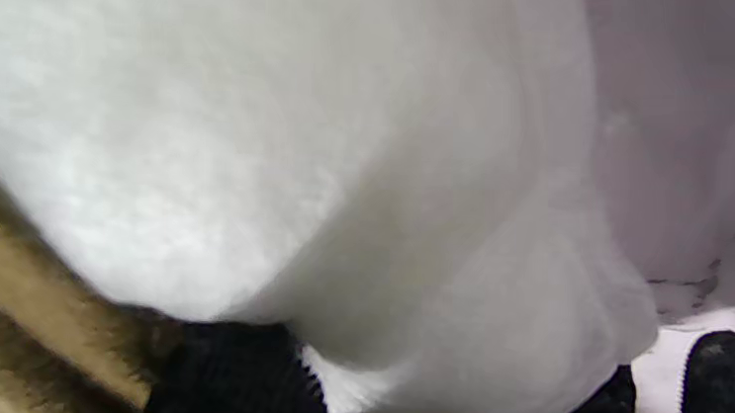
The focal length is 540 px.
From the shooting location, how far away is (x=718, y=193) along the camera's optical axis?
0.354 ft

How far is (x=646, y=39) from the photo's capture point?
0.10 meters

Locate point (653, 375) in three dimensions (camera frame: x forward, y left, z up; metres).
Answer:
(0.165, -0.095, -0.056)

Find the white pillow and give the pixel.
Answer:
(264, 120)

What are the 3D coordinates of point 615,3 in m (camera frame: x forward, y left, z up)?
(0.094, -0.044, 0.036)

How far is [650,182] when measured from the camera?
0.379 feet

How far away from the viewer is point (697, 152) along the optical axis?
10.4 centimetres

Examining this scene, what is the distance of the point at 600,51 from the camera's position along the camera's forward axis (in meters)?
0.10

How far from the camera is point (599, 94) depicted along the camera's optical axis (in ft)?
0.35

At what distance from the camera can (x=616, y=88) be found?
0.344 feet

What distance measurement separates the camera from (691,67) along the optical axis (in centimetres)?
9.4
